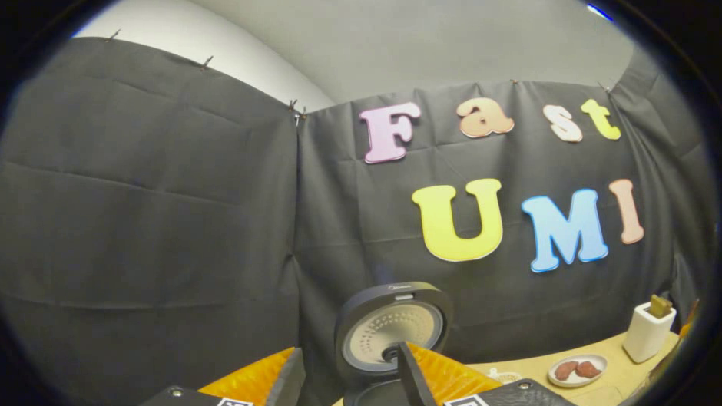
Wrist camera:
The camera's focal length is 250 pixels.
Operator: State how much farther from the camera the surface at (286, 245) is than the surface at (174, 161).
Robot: The distance from the camera to the surface at (286, 245) exceeds that to the surface at (174, 161) by 378 millimetres.
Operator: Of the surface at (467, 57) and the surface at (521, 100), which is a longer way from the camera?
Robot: Comparing how far the surface at (467, 57) and the surface at (521, 100) are from the camera, the farther is the surface at (467, 57).
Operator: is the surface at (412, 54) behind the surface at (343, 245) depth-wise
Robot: Yes
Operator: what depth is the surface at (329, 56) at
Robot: The distance between the lens and the surface at (329, 56) is 2415 millimetres.
